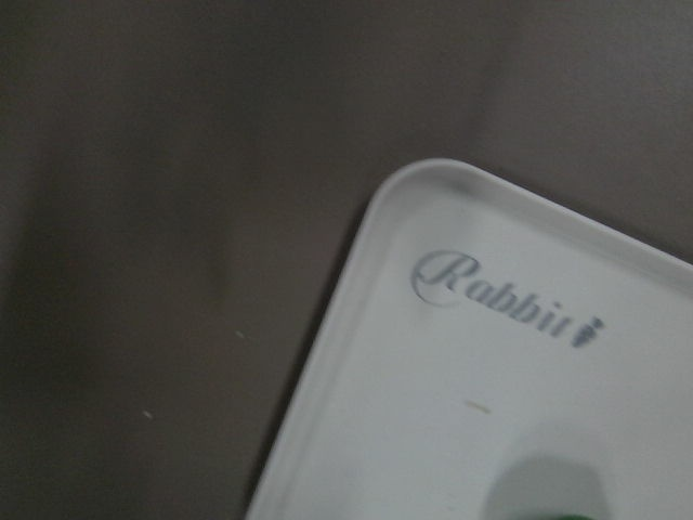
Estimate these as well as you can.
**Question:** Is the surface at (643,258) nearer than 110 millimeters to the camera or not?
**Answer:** nope

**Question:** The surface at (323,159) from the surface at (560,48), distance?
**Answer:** 118 millimeters

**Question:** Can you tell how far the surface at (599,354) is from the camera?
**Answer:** 235 millimeters

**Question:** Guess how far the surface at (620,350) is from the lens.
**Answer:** 234 millimeters

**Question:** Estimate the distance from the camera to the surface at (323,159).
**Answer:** 237 millimeters

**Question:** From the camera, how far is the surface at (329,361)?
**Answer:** 241 millimeters

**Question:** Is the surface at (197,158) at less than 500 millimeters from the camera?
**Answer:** yep

